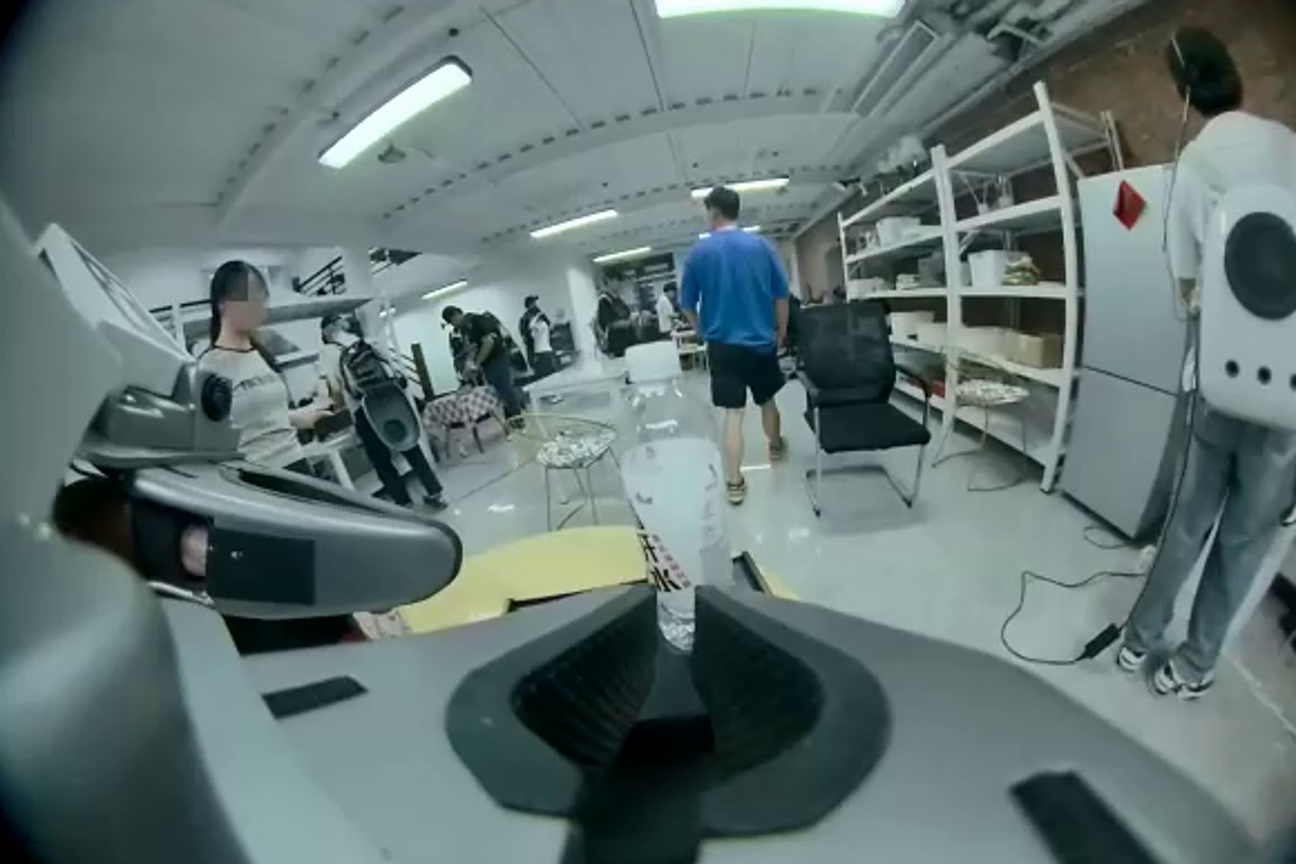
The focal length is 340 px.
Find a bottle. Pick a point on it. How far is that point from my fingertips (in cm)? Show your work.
Where the fingertips would meet: pixel (651, 577), depth: about 10.7 cm
Bottle: pixel (671, 467), depth: about 18.4 cm
Forward = object depth - fingertip depth = 18.4 - 10.7 = 7.7 cm
Right of the fingertips: about 0.7 cm
Down from the fingertips: about -2.6 cm
Total distance = sqrt(forward^2 + right^2 + down^2) = sqrt(7.7^2 + 0.7^2 + (-2.6)^2) = 8.2 cm
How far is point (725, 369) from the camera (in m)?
1.757
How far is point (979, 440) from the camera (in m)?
1.778
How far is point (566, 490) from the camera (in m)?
2.174
